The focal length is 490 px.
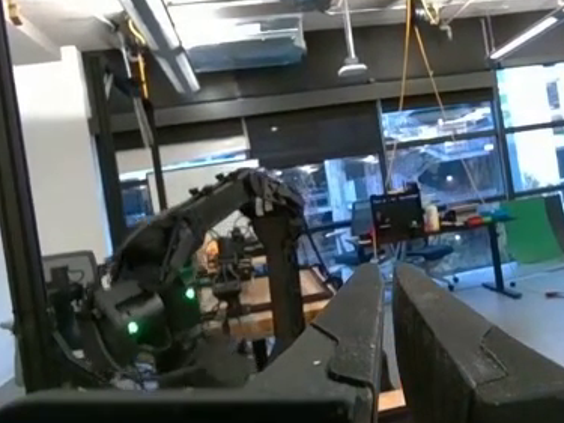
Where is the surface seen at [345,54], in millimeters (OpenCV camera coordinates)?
(626, -1534, 4824)

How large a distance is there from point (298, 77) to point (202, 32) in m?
1.190

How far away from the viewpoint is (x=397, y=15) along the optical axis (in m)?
4.694

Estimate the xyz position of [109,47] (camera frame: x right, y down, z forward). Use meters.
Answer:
(-1.401, -1.348, 4.280)

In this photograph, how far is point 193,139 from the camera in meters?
4.811

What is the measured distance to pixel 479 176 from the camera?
480.4 centimetres

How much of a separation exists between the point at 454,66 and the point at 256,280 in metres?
3.811

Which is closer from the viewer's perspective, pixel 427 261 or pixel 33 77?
pixel 33 77

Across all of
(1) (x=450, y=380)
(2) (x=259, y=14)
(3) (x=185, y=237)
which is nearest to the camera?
(1) (x=450, y=380)

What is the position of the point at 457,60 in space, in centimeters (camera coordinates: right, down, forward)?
(177.4, -152.0, 481.2)

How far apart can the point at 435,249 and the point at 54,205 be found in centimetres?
325.0

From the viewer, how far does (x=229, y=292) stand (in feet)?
6.214

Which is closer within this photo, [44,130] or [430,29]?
[44,130]

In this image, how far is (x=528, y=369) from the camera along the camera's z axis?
6.0 cm

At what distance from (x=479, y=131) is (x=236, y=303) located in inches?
151.02

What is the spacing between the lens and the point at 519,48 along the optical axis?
479.6 cm

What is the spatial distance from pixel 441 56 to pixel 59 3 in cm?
333.9

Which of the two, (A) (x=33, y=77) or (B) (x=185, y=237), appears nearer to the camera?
(B) (x=185, y=237)

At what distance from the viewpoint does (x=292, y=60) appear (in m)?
4.660

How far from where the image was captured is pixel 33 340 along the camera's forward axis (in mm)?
744

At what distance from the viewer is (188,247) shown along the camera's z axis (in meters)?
0.559

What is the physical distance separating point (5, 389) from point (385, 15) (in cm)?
443.6

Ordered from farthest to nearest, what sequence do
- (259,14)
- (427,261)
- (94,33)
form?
(427,261), (94,33), (259,14)
